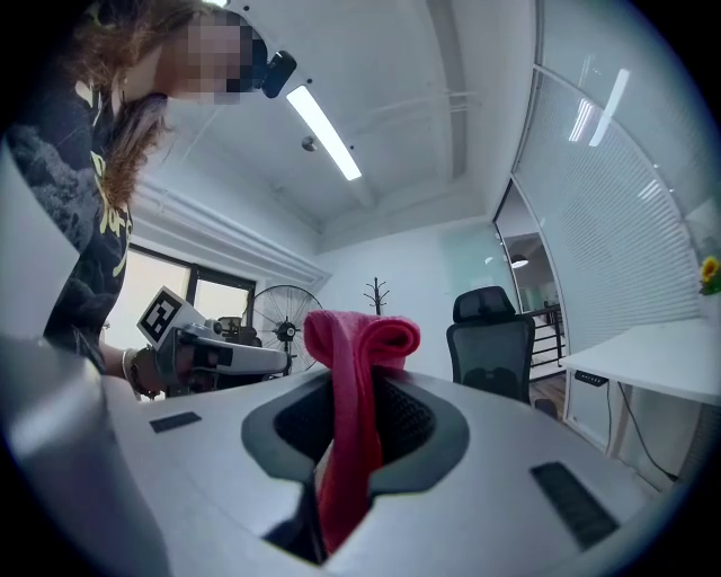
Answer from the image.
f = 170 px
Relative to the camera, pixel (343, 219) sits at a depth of 3.31 meters.
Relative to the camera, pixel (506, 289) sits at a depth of 1.80 meters.
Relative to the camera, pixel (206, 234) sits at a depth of 1.37 meters.
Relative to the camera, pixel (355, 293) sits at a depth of 2.73 meters.
